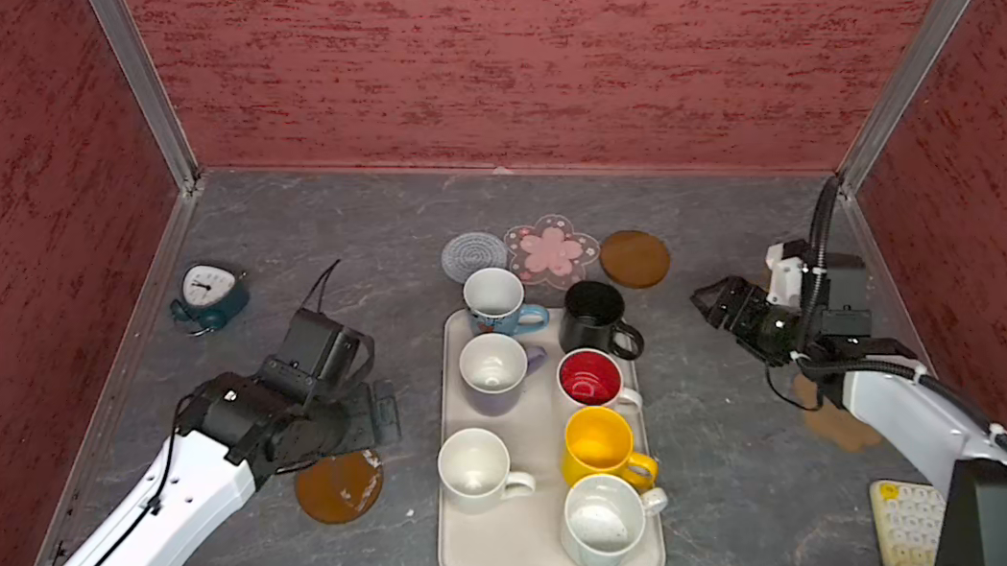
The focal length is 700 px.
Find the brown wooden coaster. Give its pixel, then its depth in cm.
(635, 259), 111.7 cm
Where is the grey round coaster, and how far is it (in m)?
(464, 254), 1.119 m
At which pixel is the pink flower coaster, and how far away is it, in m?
(554, 252), 1.127 m
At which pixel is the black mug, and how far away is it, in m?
(591, 308), 0.954 m
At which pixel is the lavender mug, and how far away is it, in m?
(494, 368), 0.973 m
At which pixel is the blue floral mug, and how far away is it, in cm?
(492, 294), 100.2 cm
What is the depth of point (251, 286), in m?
1.093
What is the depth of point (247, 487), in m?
0.522
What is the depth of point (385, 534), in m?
0.853
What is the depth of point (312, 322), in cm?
60.6
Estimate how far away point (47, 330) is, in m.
0.893
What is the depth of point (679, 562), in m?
0.835
